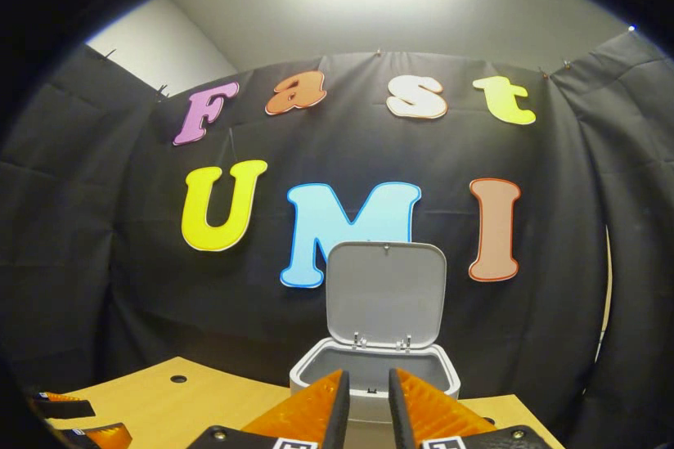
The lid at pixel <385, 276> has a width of 197 mm.
